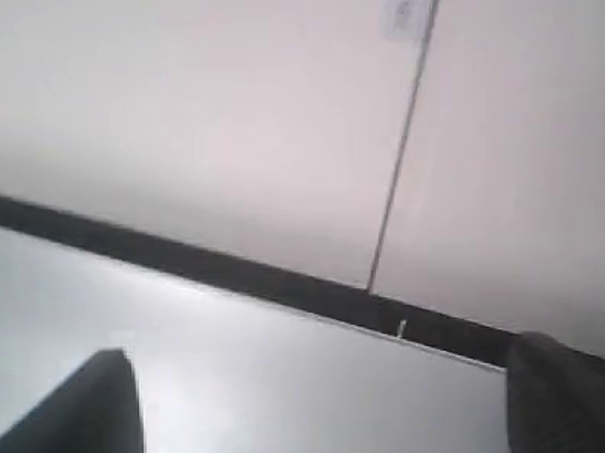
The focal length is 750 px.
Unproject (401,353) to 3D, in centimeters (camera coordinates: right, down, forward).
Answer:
(17.9, 23.1, 138.0)

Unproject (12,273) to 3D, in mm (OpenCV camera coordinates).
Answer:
(-547, 89, 1434)

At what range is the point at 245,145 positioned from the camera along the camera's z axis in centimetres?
128.9

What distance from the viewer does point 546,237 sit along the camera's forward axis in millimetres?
1252

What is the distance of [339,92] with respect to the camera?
1.206 m

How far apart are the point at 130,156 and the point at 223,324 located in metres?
0.354

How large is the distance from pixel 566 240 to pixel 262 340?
572 millimetres

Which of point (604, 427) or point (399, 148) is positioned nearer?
point (604, 427)

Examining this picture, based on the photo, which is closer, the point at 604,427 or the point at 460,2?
the point at 604,427

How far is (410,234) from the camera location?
51.41 inches

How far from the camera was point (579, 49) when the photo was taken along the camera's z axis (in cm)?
109.5

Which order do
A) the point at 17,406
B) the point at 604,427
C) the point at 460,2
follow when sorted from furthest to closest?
the point at 17,406 > the point at 460,2 > the point at 604,427

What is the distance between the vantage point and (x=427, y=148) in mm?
1222

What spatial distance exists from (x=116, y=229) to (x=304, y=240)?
36.5 cm

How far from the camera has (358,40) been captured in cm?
115.7

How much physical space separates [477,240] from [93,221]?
0.712 metres

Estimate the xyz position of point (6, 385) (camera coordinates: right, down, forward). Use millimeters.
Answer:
(-612, 328, 1582)

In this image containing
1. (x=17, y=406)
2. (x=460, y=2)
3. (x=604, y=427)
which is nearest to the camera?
(x=604, y=427)

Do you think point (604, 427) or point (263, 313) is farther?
point (263, 313)

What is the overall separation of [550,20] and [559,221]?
1.090ft

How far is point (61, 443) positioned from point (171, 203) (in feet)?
4.288

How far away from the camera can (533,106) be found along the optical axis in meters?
1.150

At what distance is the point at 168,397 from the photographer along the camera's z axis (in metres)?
1.538
